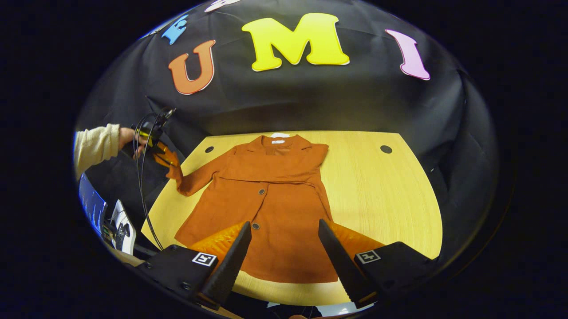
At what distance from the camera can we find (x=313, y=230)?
30.6 cm

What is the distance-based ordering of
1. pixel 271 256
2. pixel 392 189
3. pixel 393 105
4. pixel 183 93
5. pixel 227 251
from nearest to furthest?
1. pixel 227 251
2. pixel 271 256
3. pixel 392 189
4. pixel 393 105
5. pixel 183 93

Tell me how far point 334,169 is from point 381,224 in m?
0.258

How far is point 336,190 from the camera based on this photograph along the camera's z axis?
15.69 inches

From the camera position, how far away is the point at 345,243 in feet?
0.297

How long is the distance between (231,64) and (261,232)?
0.662m

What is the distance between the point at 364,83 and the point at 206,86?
2.167 ft

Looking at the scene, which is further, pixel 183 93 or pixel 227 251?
pixel 183 93

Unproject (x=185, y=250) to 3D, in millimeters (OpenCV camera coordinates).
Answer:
(-68, 69, 62)

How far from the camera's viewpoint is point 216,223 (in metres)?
0.346

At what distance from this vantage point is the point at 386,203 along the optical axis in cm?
32.2

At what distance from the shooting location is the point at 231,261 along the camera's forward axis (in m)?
0.072

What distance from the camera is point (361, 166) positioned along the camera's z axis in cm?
44.9

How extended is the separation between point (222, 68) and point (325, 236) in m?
0.670

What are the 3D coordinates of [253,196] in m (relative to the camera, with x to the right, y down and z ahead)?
(-0.093, 0.114, 0.408)

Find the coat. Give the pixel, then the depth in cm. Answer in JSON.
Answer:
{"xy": [274, 208], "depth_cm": 37.0}

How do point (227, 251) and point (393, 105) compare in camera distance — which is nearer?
point (227, 251)

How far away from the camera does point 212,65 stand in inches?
15.91
